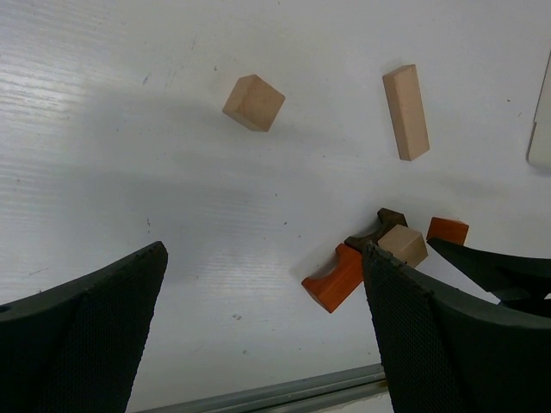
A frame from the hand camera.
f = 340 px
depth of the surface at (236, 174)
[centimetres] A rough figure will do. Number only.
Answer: 28
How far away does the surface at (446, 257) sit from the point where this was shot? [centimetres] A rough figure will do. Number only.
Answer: 31
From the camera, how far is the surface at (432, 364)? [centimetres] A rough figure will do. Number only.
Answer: 8
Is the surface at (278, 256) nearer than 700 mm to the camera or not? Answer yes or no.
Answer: yes
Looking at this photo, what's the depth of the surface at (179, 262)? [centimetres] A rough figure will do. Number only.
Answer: 27
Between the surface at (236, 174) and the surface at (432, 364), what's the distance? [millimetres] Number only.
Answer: 219
